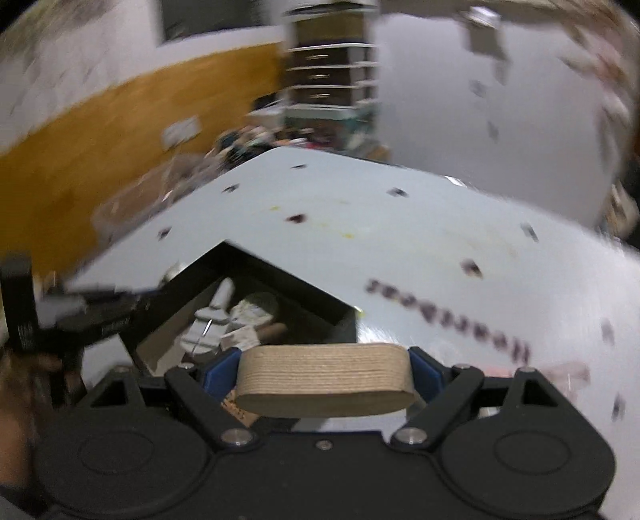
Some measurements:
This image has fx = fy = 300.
The table @ (447, 316) further away than the spot at (132, 77)? no
Measure how far the spot at (195, 108) and the box @ (280, 277) are from each other. In centimeters, please. Digits only. 118.1
Is the spot at (384, 184) nearer to the camera than the box @ (280, 277), or the other way round? box @ (280, 277)
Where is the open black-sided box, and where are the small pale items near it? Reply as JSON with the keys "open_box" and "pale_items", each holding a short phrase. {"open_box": "on the white table", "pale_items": "inside the open box"}
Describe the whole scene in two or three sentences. A black gripper with blue pads holds a rounded, light wooden block in front of a white table marked with dark spots. Behind the block, an open black-sided box holds several small items. Farther back are a stack of drawers, a clear plastic bag and a wall that is partly white and partly orange-brown.
I want the one farther from the camera, the spot at (427, 459) or the spot at (195, 108). spot at (195, 108)
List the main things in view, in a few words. gripper, wooden block, open box of small items, white table, drawer unit, plastic bag
